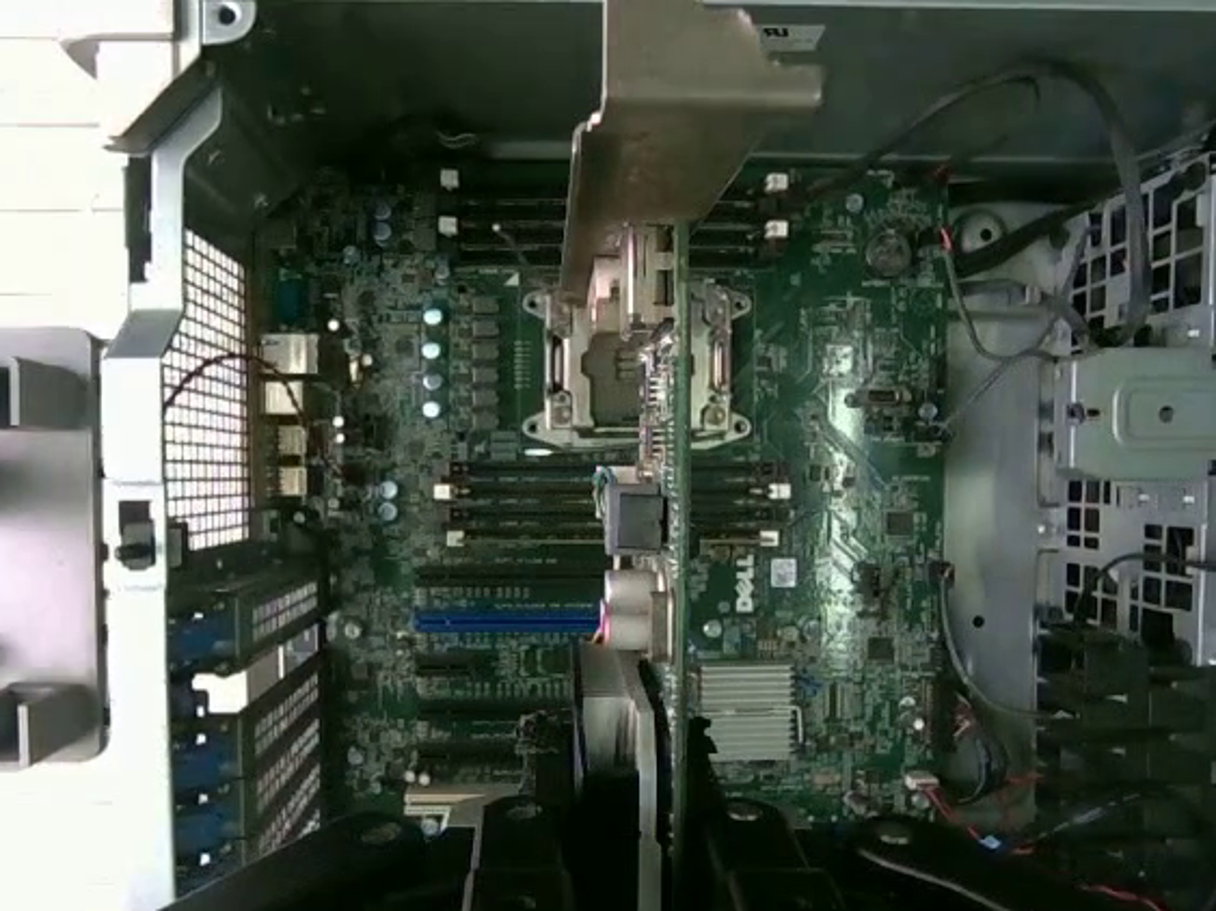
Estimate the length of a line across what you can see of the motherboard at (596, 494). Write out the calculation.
Real size ~ 30.2 cm
Edge pixels: (278, 498), (941, 490)
Size in pixels = sqrt((941 - 278)**2 + (498 - 490)**2) = 663 px
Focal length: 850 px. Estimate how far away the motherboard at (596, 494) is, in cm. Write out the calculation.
Depth = focal length * real size / size in pixels = 850 * 30.2 / 663 = 38.7 cm
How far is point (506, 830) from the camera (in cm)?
10.5
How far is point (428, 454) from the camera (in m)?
0.39
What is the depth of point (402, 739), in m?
0.39
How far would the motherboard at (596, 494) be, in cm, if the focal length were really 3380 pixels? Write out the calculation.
Depth = focal length * real size / size in pixels = 3380 * 30.2 / 663 = 154.0 cm
